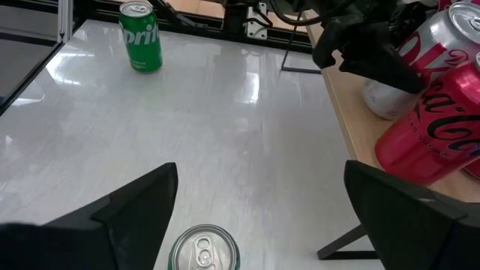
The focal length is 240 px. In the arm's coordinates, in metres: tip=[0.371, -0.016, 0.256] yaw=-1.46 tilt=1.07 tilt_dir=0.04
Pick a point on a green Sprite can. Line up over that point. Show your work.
Green Sprite can: pixel (204, 248)
Spot straight below the gripper: (230, 258)
Gap right in the picture ≈ -0.023 m
Gap up in the picture ≈ 0.007 m
Picture right, in the arm's axes = (cos(yaw), sin(yaw)) = (cos(-1.46), sin(-1.46)) = (0.111, -0.994)
Picture up, in the arm's axes = (-sin(yaw), cos(yaw)) = (0.994, 0.111)
Move = gap right · picture right + gap up · picture up = -0.023 · (0.111, -0.994) + 0.007 · (0.994, 0.111) = (0.004, 0.024) m
Target = tip + move = (0.371, -0.016) + (0.004, 0.024) = (0.375, 0.008) m
Distance to move = √(0.004² + 0.024²) = 0.024 m
Lined up before the move (within 0.02 m)? 0.024 ≥ 0.02, so no
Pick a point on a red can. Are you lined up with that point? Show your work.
Red can: pixel (427, 145)
Spot straight below the gripper: (230, 258)
Gap right in the picture ≈ 0.156 m
Gap up in the picture ≈ 0.070 m
Picture right, in the arm's axes = (cos(yaw), sin(yaw)) = (cos(-1.46), sin(-1.46)) = (0.111, -0.994)
Picture up, in the arm's axes = (-sin(yaw), cos(yaw)) = (0.994, 0.111)
Move = gap right · picture right + gap up · picture up = 0.156 · (0.111, -0.994) + 0.070 · (0.994, 0.111) = (0.087, -0.147) m
Target = tip + move = (0.371, -0.016) + (0.087, -0.147) = (0.458, -0.163) m
Distance to move = √(0.087² + (-0.147)²) = 0.171 m
Lined up (within 0.02 m)? 0.171 ≥ 0.02, so no
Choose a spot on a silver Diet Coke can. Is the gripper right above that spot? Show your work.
Silver Diet Coke can: pixel (442, 44)
Spot straight below the gripper: (230, 258)
Gap right in the picture ≈ 0.172 m
Gap up in the picture ≈ 0.147 m
Picture right, in the arm's axes = (cos(yaw), sin(yaw)) = (cos(-1.46), sin(-1.46)) = (0.111, -0.994)
Picture up, in the arm's axes = (-sin(yaw), cos(yaw)) = (0.994, 0.111)
Move = gap right · picture right + gap up · picture up = 0.172 · (0.111, -0.994) + 0.147 · (0.994, 0.111) = (0.165, -0.155) m
Target = tip + move = (0.371, -0.016) + (0.165, -0.155) = (0.536, -0.171) m
Distance to move = √(0.165² + (-0.155)²) = 0.226 m
Lined up (within 0.02 m)? 0.226 ≥ 0.02, so no
